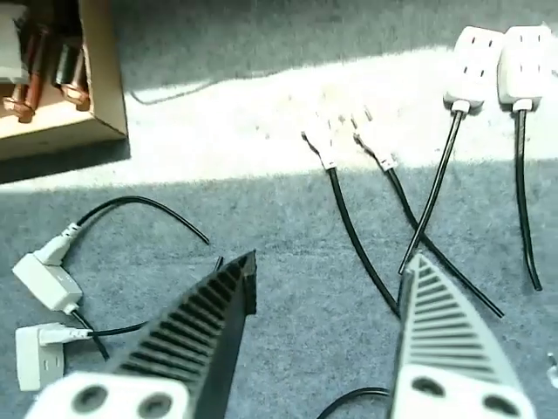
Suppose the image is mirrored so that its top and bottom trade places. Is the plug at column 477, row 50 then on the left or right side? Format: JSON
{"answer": "right"}
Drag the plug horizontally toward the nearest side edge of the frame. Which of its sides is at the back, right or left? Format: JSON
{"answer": "left"}
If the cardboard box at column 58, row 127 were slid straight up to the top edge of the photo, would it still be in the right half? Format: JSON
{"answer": "no"}
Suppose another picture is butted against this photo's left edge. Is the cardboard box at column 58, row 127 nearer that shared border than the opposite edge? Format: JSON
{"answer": "yes"}
